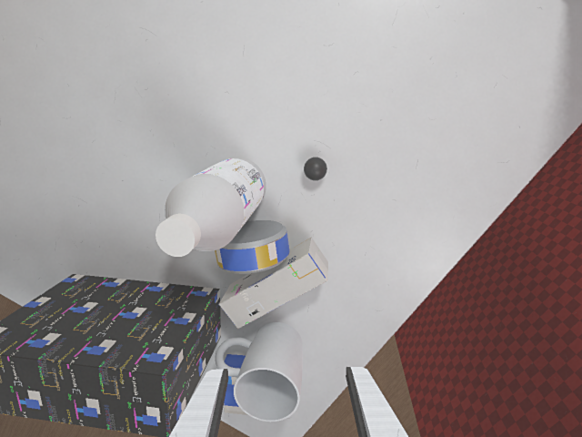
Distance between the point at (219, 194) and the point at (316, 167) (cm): 13.2
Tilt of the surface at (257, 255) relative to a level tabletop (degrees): 22
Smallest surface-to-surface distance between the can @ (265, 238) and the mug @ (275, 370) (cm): 10.9
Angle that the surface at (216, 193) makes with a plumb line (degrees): 30
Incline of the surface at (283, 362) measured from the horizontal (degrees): 89
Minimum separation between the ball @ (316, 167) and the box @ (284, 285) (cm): 7.5
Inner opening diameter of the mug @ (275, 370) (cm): 7.3
